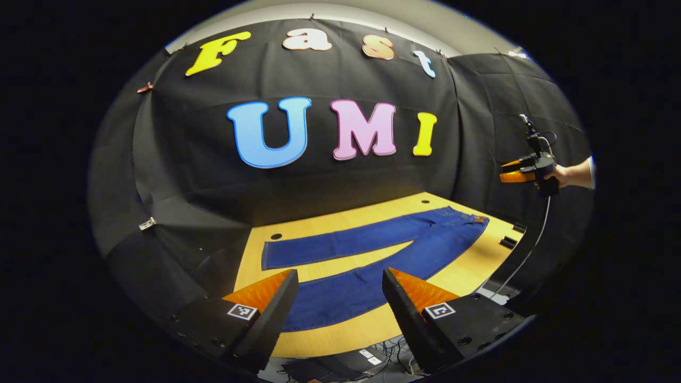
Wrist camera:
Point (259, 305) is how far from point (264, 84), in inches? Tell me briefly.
Close to 34 inches.
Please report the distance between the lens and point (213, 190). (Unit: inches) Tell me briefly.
Maybe 26 inches.
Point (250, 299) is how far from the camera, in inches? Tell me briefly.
About 3 inches from the camera.
